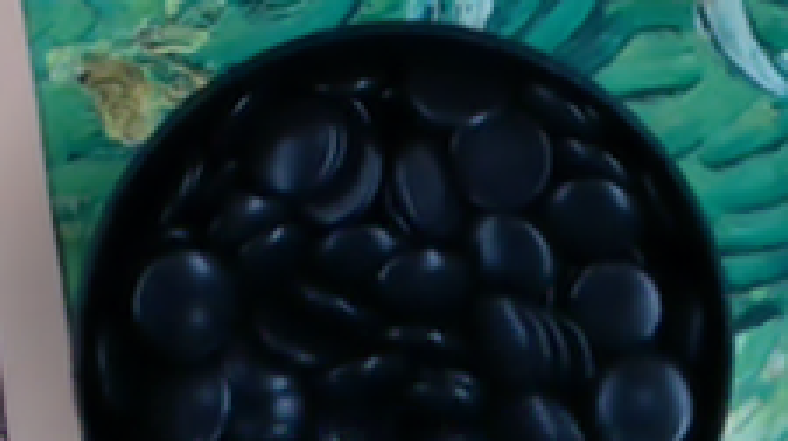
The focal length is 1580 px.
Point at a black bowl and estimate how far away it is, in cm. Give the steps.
Pixel: (334, 302)
Endpoints: (87, 275), (718, 267)
Apparent span = sqrt((718 - 87)**2 + (275 - 267)**2) = 631 px
True span ~ 12.6 cm
Distance from the camera = focal length * true span / apparent span = 1580 * 12.6 / 631 = 31.5 cm
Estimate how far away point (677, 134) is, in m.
0.35
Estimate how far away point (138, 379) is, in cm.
32.1
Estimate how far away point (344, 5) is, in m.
0.35
